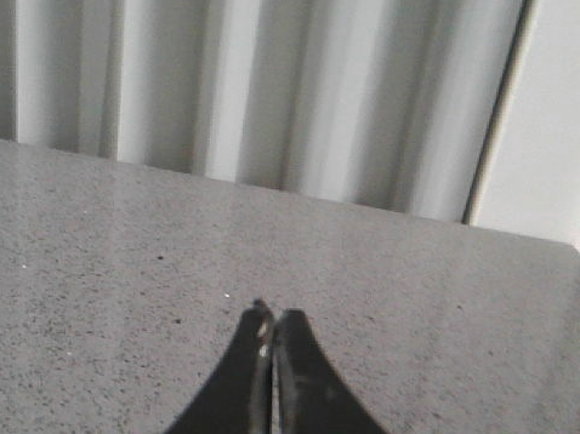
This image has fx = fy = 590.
1. Pixel (x=90, y=341) — depth? A rough figure will do. Say it as you would aloud.
Fifteen inches.
2. Give me the range from the camera to pixel (x=563, y=47). A rough figure will do. Say it as you would aloud.
Twenty-four inches.
3. Compute the depth of pixel (x=510, y=318) in camera coordinates. A rough figure will do. Say it as you would aloud.
Twenty inches.
